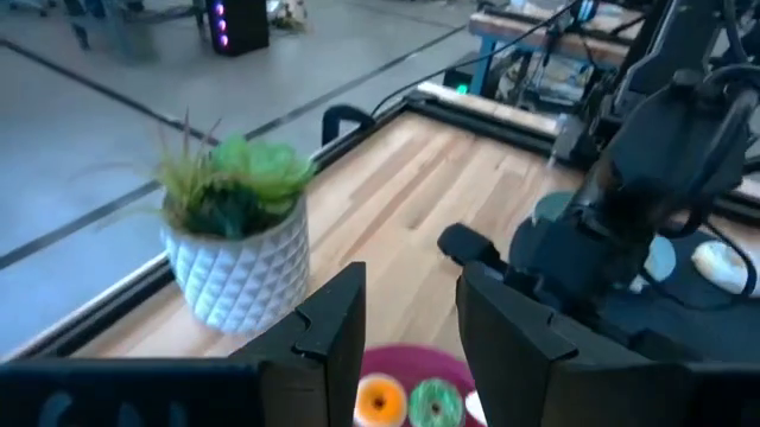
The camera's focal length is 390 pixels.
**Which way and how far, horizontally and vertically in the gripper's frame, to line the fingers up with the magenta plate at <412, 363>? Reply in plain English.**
The in-plane displacement from the gripper axis to the magenta plate at <412, 363> amounts to 1.7 centimetres right and 19.9 centimetres down.

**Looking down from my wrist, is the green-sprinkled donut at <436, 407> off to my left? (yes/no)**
No.

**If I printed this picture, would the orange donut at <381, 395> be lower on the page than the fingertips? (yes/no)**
Yes.

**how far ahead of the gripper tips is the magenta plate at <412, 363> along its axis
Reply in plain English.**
19.8 centimetres in the pointing direction.

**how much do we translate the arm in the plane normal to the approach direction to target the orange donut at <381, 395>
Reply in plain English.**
Move 1.2 centimetres left and 20.7 centimetres down to align with the orange donut at <381, 395>.

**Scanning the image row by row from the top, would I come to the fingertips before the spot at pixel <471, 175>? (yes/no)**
No.

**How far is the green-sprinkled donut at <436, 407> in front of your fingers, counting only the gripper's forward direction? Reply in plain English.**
Roughly 16.1 centimetres.

